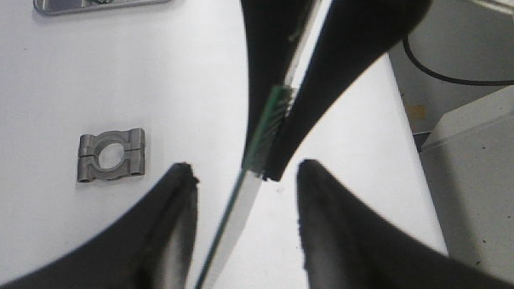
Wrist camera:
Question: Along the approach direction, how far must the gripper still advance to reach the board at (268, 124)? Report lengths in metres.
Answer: 0.022 metres

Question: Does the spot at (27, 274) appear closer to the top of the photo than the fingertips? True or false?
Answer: false

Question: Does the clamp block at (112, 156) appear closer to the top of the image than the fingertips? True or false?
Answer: true

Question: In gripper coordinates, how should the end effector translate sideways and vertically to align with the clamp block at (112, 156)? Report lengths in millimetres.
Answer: 103 millimetres to the left and 97 millimetres down

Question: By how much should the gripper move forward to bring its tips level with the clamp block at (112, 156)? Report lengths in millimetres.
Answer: 210 millimetres

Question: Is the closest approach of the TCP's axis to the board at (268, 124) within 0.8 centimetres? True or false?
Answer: false

